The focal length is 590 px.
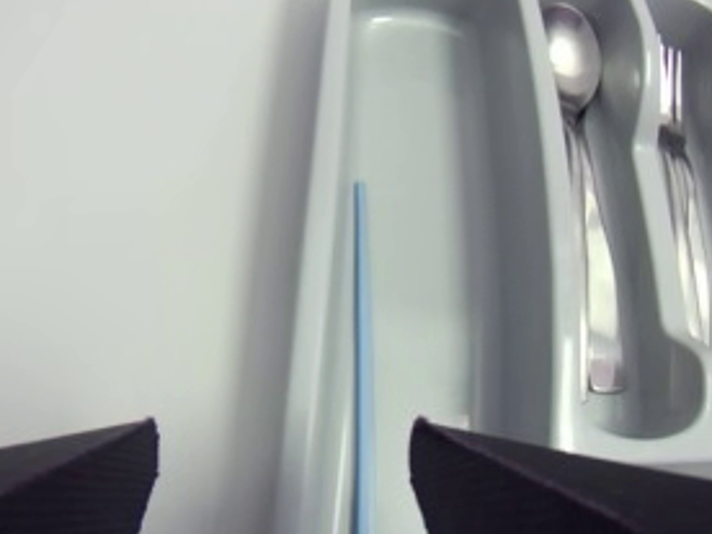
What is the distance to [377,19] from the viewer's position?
29.2 centimetres

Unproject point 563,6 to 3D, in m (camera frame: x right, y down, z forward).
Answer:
(0.112, -0.136, 0.274)

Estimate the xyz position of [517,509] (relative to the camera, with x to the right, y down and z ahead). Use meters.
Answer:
(0.023, 0.033, 0.074)

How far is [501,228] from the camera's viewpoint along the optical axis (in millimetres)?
243

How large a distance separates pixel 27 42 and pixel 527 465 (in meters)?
0.33

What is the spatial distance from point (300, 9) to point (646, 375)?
24.9 cm

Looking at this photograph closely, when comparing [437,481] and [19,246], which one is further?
[19,246]

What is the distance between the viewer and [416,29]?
29.4 cm

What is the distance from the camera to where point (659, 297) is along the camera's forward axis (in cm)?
22.1

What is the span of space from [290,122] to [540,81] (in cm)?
11.4

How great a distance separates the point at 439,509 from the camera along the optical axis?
99mm

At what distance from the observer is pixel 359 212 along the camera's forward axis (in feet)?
0.80

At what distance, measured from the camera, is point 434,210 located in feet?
0.82

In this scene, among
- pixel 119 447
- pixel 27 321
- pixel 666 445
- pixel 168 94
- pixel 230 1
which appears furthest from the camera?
pixel 230 1

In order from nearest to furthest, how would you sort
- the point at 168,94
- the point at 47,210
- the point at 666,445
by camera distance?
the point at 666,445 < the point at 47,210 < the point at 168,94

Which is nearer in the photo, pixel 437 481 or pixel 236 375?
pixel 437 481

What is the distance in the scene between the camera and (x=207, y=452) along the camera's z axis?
0.665 ft

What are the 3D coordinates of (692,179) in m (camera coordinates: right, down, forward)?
(0.179, -0.047, 0.273)

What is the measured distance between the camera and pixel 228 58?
0.912ft

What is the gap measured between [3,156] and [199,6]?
5.24 inches

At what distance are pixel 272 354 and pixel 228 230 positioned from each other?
0.06 meters

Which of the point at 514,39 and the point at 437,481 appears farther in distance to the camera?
the point at 514,39

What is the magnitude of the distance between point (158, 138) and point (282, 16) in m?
0.10
